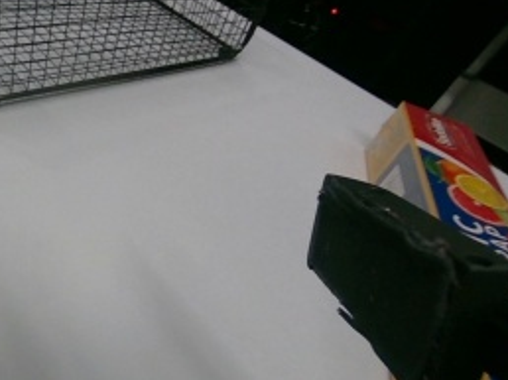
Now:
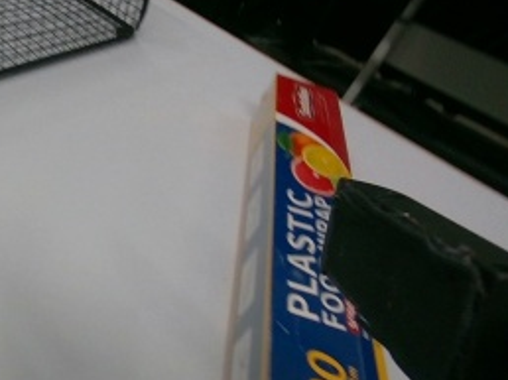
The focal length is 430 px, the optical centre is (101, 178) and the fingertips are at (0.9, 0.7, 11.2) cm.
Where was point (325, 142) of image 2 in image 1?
[476, 172]
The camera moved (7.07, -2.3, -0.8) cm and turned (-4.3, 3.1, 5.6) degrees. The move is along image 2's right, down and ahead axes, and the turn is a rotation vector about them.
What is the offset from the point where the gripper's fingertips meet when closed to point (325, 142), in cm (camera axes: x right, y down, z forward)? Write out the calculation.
In image 1: (476, 172)
Lens distortion: small
With the camera's turn undone = (476, 172) rotated by (4.3, -3.1, -5.6) degrees = (435, 106)
Parallax in x = 435 - 325 = 110 px
Pixels from centre = 435 - 101 = 334 px
Depth = (focal length × move right - pixels from centre × move ahead) / parallax = (430 × 7.07 - 334 × (-0.8)) / 110 = (3040.1 - (-267.2)) / 110 = 3307.3 / 110 = 30.1 cm
Right of the camera = (x - centre x) × depth / focal length = (325 - 101) × 30.1 / 430 = 15.7 cm
Down from the camera = (y - centre y) × depth / focal length = (142 - 178) × 30.1 / 430 = -2.5 cm
Offset = (right, down, depth) - fingertips = (15.7, -2.5, 30.1) - (0.9, 0.7, 11.2) = (14.8, -3.2, 18.9) cm
Between the fingers? no
